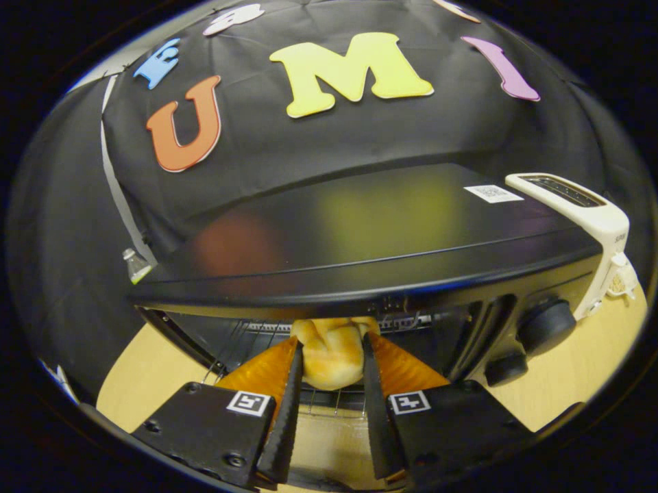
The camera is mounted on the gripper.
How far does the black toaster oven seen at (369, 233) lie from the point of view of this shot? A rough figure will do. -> Roughly 11 cm.
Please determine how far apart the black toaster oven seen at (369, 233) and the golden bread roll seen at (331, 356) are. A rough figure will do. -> Roughly 8 cm.
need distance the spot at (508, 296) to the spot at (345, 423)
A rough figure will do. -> Roughly 21 cm.
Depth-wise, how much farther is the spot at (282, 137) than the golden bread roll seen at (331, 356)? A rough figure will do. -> Roughly 32 cm.
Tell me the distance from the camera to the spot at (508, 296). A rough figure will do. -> Roughly 7 cm.
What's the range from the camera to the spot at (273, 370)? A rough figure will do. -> Roughly 9 cm.
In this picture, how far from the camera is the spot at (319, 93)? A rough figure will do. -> Roughly 39 cm.
